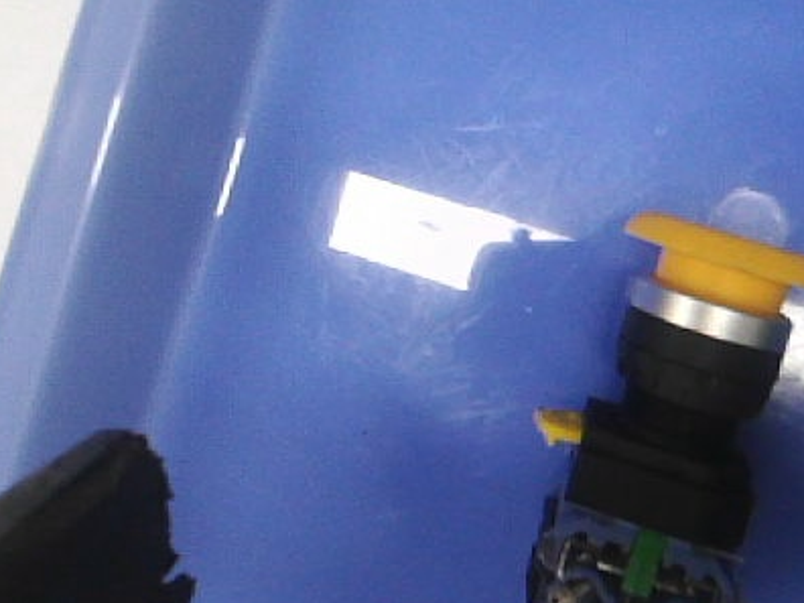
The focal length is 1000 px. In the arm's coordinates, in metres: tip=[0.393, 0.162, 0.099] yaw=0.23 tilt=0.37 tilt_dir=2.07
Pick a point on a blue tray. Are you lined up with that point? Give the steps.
Blue tray: at (461, 61)
Spot straight below the gripper: (531, 431)
Error right in the picture ≈ -0.017 m
Error up in the picture ≈ 0.073 m
Picture right, in the arm's axes = (cos(yaw), sin(yaw)) = (cos(0.23), sin(0.23)) = (0.974, 0.228)
Picture up, in the arm's axes = (-sin(yaw), cos(yaw)) = (-0.228, 0.974)
Move = error right * picture right + error up * picture up = -0.017 * (0.974, 0.228) + 0.073 * (-0.228, 0.974) = (-0.033, 0.067) m
New position = tip + move = (0.393, 0.162) + (-0.033, 0.067) = (0.360, 0.229) m
Distance to move = sqrt((-0.033)^2 + 0.067^2) = 0.075 m
Lined up (within 0.02 m)? 0.075 >= 0.02, so no
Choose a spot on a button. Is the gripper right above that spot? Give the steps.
Button: at (673, 427)
Spot straight below the gripper: (531, 431)
Error right in the picture ≈ 0.025 m
Error up in the picture ≈ 0.006 m
Picture right, in the arm's axes = (cos(yaw), sin(yaw)) = (cos(0.23), sin(0.23)) = (0.974, 0.228)
Picture up, in the arm's axes = (-sin(yaw), cos(yaw)) = (-0.228, 0.974)
Move = error right * picture right + error up * picture up = 0.025 * (0.974, 0.228) + 0.006 * (-0.228, 0.974) = (0.023, 0.012) m
New position = tip + move = (0.393, 0.162) + (0.023, 0.012) = (0.416, 0.174) m
Distance to move = sqrt(0.023^2 + 0.012^2) = 0.026 m
Lined up (within 0.02 m)? 0.026 >= 0.02, so no
